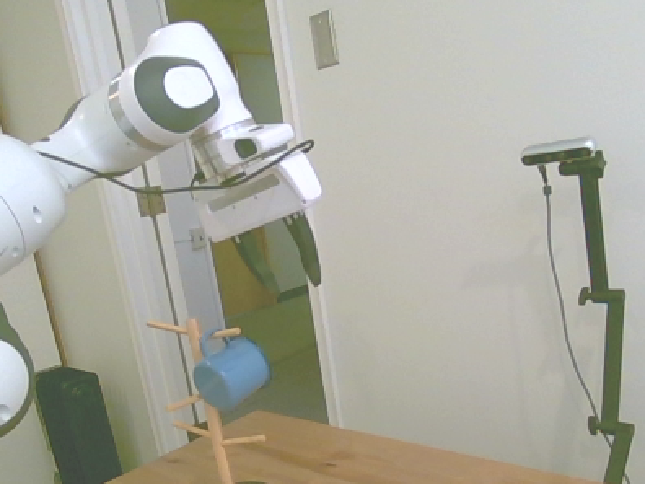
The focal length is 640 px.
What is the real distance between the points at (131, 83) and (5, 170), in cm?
21.3
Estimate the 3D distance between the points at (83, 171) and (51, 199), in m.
0.187
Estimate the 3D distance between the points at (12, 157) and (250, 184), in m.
0.320
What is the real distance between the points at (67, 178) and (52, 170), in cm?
14.7
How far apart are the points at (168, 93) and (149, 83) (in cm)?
2.2
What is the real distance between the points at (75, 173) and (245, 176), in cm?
19.9
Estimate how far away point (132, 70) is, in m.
0.706
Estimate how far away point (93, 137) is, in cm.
75.5
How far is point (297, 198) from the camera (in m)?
0.792
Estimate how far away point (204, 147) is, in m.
0.801
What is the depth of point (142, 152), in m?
0.759
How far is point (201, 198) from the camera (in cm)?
88.3
